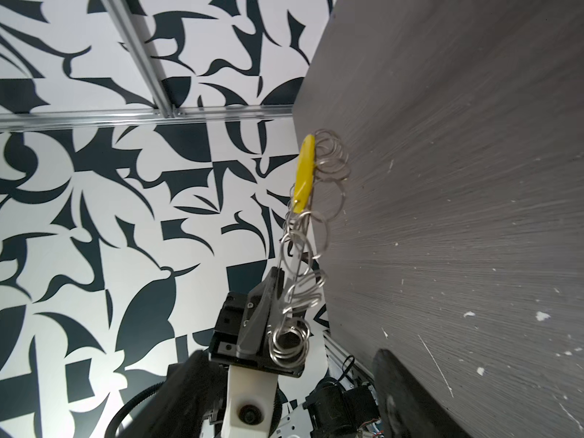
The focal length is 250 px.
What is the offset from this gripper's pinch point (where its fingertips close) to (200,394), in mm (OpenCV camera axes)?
(-31, 6, -9)

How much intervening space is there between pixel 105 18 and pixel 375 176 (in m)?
0.586

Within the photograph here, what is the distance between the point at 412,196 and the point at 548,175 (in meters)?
0.154

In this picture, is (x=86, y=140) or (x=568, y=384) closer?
(x=568, y=384)

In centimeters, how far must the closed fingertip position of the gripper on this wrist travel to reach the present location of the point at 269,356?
16.0

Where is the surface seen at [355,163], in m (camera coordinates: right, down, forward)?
(0.125, -0.103, 0.487)

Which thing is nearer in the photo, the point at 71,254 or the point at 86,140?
the point at 71,254

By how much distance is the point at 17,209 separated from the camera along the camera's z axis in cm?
68.7

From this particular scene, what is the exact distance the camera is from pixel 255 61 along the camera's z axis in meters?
0.650

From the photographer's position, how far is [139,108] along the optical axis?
759 millimetres

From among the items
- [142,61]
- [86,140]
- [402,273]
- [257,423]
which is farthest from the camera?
[86,140]

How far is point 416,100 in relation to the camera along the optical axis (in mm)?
320

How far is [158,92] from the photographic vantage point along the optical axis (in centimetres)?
66.3

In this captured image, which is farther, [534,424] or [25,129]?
[25,129]

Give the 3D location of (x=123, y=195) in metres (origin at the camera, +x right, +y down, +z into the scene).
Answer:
(-0.512, -0.068, 0.751)

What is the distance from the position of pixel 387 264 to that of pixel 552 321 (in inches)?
8.90

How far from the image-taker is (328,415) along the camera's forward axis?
0.455 meters

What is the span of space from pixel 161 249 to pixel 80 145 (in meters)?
0.380

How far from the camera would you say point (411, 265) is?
1.207 ft

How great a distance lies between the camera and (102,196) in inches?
29.03

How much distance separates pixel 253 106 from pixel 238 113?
57mm

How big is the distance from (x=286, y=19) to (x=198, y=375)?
65.6 centimetres

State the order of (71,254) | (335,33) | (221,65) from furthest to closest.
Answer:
(71,254) → (221,65) → (335,33)

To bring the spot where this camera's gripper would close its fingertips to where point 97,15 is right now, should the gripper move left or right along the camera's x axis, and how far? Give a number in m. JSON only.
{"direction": "left", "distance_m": 0.367}

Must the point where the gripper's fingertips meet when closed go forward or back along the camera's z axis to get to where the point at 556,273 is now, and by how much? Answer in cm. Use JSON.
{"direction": "forward", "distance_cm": 10.7}

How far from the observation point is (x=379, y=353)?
8.9 centimetres

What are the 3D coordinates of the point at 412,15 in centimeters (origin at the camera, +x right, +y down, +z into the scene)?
(15.2, -23.8, 31.0)
